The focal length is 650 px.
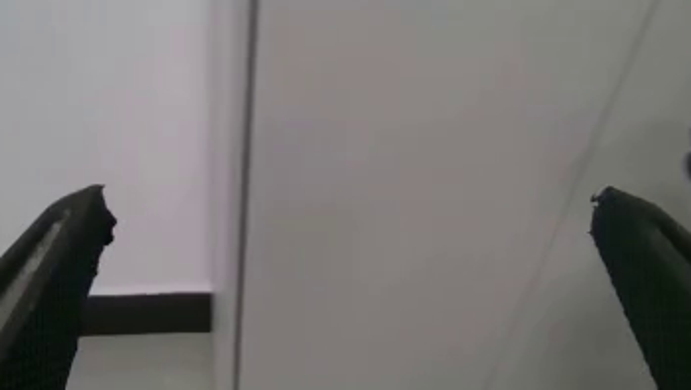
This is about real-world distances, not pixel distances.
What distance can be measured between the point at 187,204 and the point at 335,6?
0.39 metres

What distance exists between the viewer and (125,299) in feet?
2.41

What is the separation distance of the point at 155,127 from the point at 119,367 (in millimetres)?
285

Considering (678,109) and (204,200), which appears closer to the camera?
(678,109)

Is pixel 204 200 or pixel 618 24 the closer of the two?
pixel 618 24

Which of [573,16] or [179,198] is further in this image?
[179,198]

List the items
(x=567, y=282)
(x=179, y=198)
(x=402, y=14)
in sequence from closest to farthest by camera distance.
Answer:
(x=402, y=14) < (x=567, y=282) < (x=179, y=198)

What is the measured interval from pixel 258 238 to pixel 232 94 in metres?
0.11

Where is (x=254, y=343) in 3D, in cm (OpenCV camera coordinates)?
(-7.2, 11.6, 49.7)

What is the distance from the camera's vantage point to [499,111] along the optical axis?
1.377ft

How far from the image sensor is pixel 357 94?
15.40 inches

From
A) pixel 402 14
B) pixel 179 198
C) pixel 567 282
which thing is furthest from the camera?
pixel 179 198

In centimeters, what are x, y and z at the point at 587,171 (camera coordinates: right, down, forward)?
(16.4, -1.6, 45.5)

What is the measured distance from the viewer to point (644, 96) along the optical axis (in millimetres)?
431

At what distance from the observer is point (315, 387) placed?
0.56 m

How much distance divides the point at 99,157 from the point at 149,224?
0.10 metres

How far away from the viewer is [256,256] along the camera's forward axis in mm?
442

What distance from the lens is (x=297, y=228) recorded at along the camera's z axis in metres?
0.44

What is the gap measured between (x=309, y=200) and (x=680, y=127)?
253mm

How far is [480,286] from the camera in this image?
1.671ft

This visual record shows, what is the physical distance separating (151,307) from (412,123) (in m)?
0.47

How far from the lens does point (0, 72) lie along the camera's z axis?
0.56 meters

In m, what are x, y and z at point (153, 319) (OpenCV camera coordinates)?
(-0.230, 0.149, 0.753)
